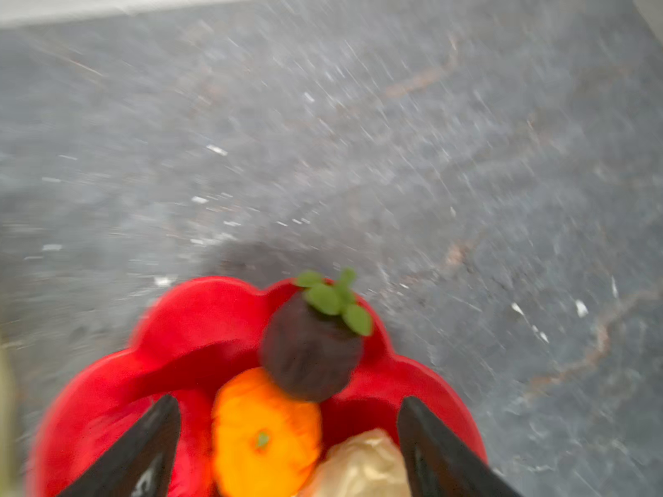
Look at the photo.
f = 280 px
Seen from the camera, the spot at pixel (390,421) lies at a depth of 187 mm.
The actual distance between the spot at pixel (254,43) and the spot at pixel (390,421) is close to 377 mm.
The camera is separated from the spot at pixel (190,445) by 140 mm.
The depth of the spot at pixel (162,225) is 237 mm.
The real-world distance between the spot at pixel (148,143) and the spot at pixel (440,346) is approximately 323 mm.
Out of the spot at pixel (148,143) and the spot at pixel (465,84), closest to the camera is the spot at pixel (148,143).
